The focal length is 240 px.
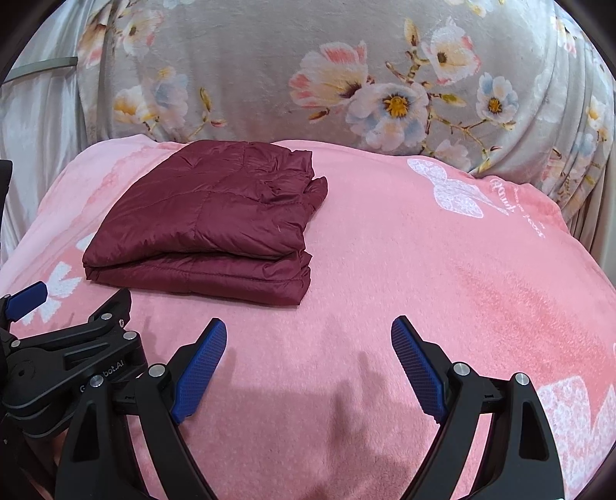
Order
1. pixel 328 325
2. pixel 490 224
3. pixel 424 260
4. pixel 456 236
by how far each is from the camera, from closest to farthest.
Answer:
pixel 328 325 → pixel 424 260 → pixel 456 236 → pixel 490 224

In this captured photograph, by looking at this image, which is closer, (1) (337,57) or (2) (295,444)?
(2) (295,444)

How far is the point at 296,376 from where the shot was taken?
0.468ft

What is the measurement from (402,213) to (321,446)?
0.315 m

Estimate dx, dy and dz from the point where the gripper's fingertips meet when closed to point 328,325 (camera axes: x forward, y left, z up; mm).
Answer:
(47, -13, -15)

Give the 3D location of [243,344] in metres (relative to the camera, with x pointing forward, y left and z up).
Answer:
(0.159, 0.047, -0.062)

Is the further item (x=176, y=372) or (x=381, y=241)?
(x=381, y=241)

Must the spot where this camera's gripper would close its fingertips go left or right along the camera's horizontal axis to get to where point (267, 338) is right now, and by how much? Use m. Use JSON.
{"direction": "left", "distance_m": 0.032}

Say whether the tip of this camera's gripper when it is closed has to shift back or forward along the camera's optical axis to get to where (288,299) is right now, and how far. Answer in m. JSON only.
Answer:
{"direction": "forward", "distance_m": 0.049}

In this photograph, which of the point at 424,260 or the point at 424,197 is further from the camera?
the point at 424,197

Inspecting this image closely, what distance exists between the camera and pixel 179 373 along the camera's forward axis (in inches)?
2.67

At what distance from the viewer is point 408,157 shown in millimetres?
558

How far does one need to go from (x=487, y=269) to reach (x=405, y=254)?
4.54 inches

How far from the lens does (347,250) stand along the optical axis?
0.254 meters

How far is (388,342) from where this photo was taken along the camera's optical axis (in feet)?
0.540

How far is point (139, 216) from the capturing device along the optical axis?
18.6cm

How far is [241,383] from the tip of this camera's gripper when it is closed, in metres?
0.064

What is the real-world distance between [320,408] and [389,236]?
0.706 ft

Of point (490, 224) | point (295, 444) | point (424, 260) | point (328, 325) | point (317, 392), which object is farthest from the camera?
point (490, 224)

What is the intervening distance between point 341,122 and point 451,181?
0.308m

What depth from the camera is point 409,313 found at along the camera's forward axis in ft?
0.615

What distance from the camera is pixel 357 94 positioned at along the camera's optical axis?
0.451 m

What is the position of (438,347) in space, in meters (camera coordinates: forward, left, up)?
(0.083, -0.053, -0.037)

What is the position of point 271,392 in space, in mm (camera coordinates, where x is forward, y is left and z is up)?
(133, 24, -85)

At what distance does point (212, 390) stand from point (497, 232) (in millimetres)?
443

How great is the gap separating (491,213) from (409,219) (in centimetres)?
22.6

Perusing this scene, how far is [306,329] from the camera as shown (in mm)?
173
